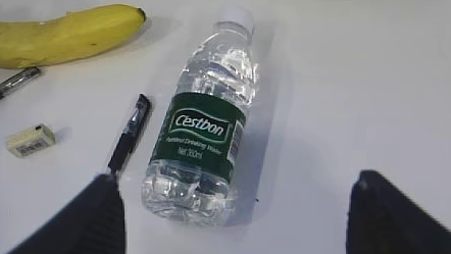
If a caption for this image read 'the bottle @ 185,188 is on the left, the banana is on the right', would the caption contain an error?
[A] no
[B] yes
B

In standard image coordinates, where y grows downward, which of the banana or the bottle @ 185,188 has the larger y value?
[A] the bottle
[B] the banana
A

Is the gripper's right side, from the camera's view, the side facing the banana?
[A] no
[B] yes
A

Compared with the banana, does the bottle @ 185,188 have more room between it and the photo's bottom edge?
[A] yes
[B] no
B

